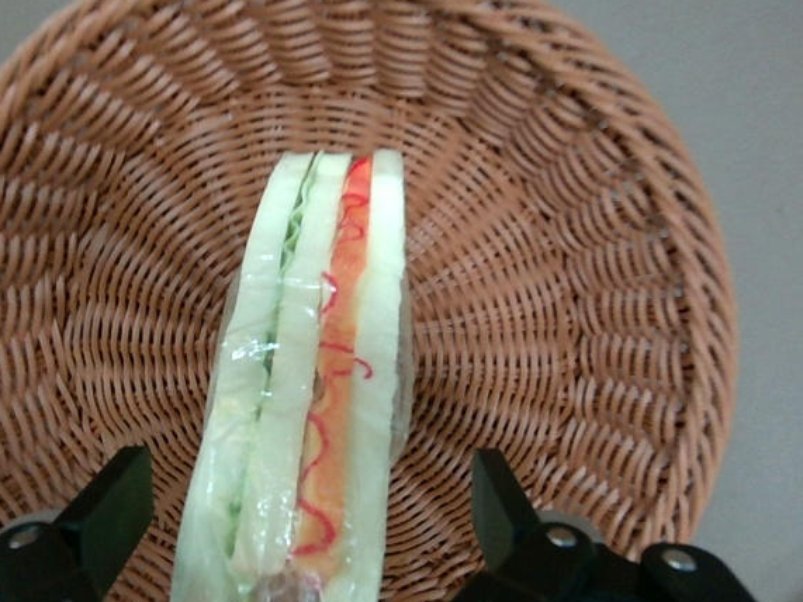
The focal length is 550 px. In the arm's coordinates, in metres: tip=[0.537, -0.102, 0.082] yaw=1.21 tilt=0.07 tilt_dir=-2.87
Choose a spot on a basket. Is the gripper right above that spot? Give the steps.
Basket: pixel (92, 196)
Going straight down, the gripper lands at: (316, 456)
Gap right in the picture ~ -0.099 m
Gap up in the picture ~ 0.081 m
Picture right, in the arm's axes = (cos(yaw), sin(yaw)) = (cos(1.21), sin(1.21)) = (0.353, 0.936)
Picture up, in the arm's axes = (-sin(yaw), cos(yaw)) = (-0.936, 0.353)
Move = gap right * picture right + gap up * picture up = -0.099 * (0.353, 0.936) + 0.081 * (-0.936, 0.353) = (-0.111, -0.064) m
New position = tip + move = (0.537, -0.102) + (-0.111, -0.064) = (0.426, -0.166) m
Length of the move = sqrt((-0.111)**2 + (-0.064)**2) = 0.128 m
Lined up (within 0.02 m)? 0.128 >= 0.02, so no
